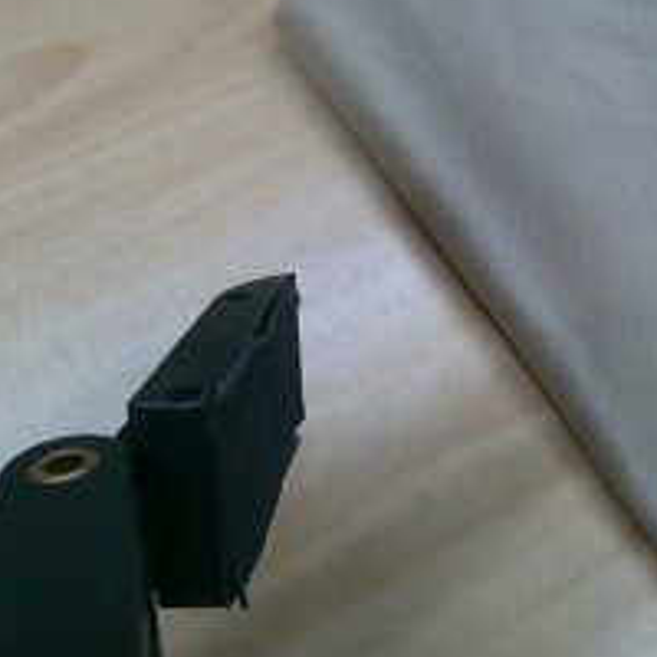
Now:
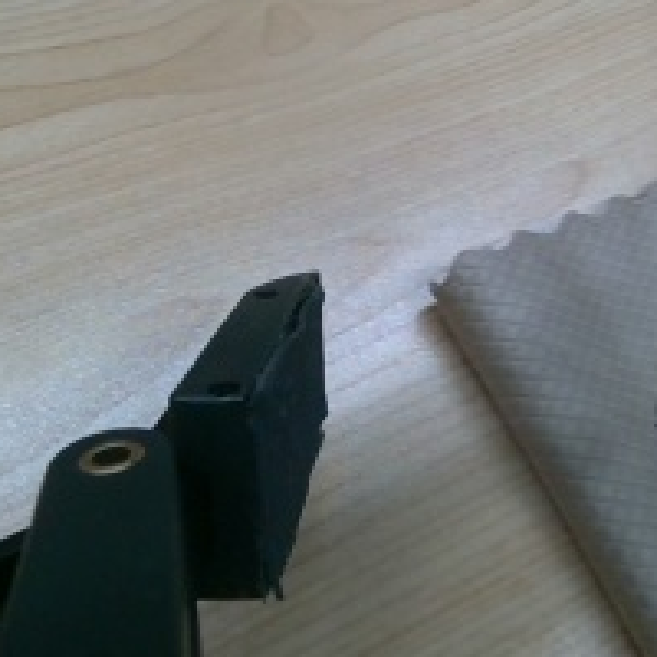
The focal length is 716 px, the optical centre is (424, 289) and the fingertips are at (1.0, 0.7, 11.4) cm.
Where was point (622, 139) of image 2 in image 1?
out of view
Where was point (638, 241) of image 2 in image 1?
out of view
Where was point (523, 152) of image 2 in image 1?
out of view
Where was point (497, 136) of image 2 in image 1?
out of view
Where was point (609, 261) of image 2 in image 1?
[431, 1]
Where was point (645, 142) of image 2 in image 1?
out of view
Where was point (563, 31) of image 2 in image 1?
out of view
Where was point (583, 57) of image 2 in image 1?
out of view
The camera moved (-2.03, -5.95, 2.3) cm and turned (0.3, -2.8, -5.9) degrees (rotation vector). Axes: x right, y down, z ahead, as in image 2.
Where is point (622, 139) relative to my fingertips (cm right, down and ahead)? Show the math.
Same point in image 1: out of view, so can't triangulate
Depth ≈ 16.3 cm
Right of the camera = (x - centre x) × depth / focal length = (622 - 424) × 16.3 / 716 = 4.5 cm
Down from the camera = (y - centre y) × depth / focal length = (139 - 289) × 16.3 / 716 = -3.4 cm
Offset = (right, down, depth) - fingertips = (4.5, -3.4, 16.3) - (1.0, 0.7, 11.4) = (3.5, -4.1, 4.9) cm
Between the fingers? no
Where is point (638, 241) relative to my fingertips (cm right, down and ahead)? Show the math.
Same point in image 1: out of view, so can't triangulate
Depth ≈ 15.1 cm
Right of the camera = (x - centre x) × depth / focal length = (638 - 424) × 15.1 / 716 = 4.5 cm
Down from the camera = (y - centre y) × depth / focal length = (241 - 289) × 15.1 / 716 = -1.0 cm
Offset = (right, down, depth) - fingertips = (4.5, -1.0, 15.1) - (1.0, 0.7, 11.4) = (3.5, -1.7, 3.7) cm
Between the fingers? no
